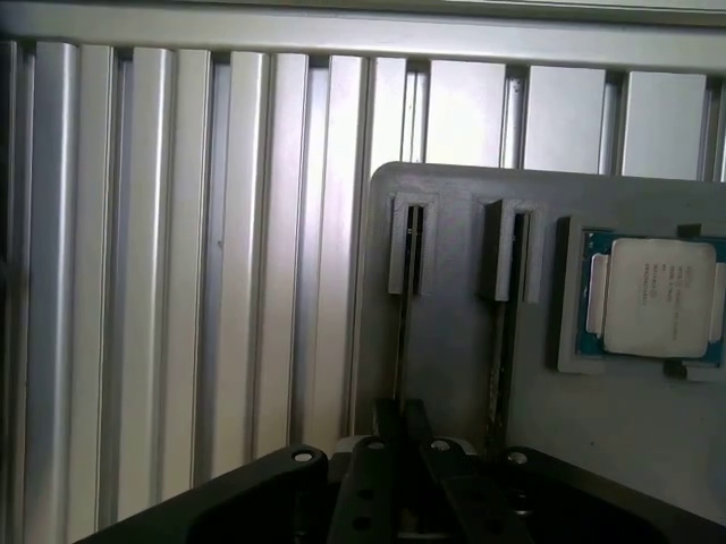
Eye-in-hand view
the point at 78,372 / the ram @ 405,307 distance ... 140mm
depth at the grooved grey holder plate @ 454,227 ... 170mm
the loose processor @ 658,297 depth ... 156mm
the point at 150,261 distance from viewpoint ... 185mm
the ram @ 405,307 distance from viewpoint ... 164mm
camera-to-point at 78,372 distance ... 186mm
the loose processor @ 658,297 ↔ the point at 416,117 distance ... 112mm
